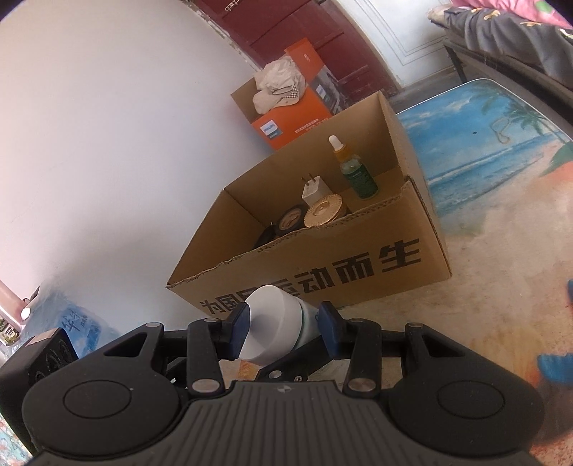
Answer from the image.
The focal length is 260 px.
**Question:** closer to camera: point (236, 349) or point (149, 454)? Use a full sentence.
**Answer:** The nearer to the camera, of point (236, 349) and point (149, 454), is point (149, 454).

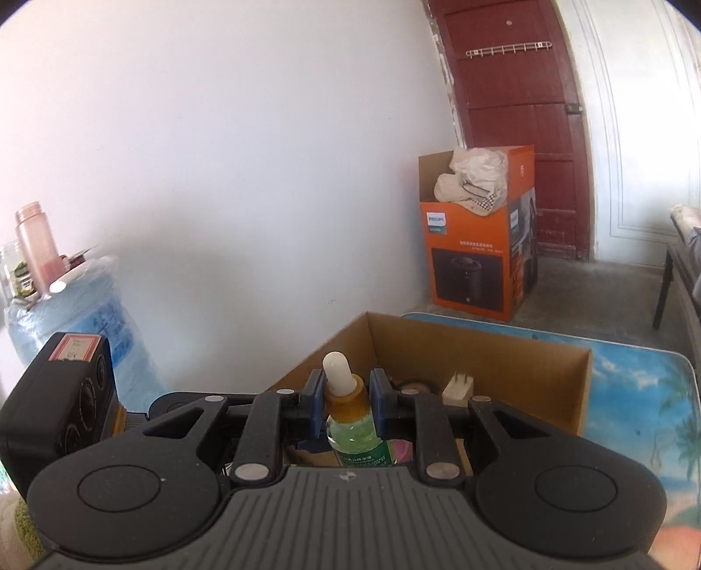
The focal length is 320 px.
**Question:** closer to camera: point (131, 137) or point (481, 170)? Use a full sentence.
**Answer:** The nearer to the camera, of point (131, 137) and point (481, 170), is point (131, 137).

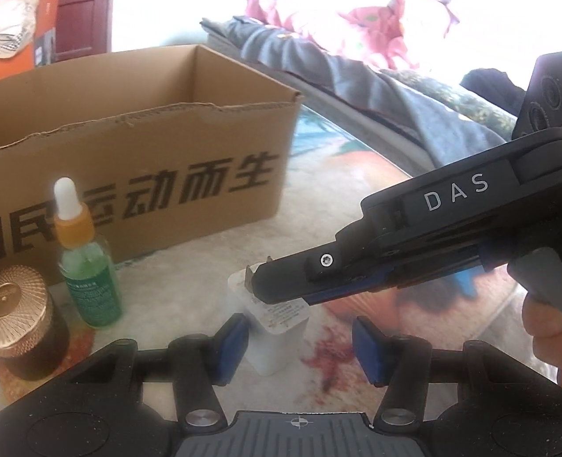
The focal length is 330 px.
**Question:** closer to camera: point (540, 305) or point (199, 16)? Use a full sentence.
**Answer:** The nearer to the camera, of point (540, 305) and point (199, 16), is point (540, 305).

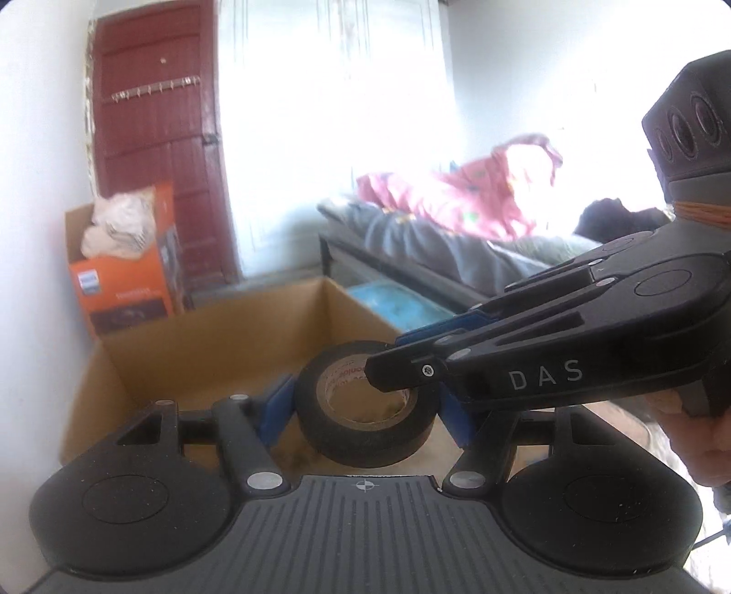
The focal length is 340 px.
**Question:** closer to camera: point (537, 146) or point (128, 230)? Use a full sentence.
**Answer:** The nearer to the camera, of point (537, 146) and point (128, 230), is point (537, 146).

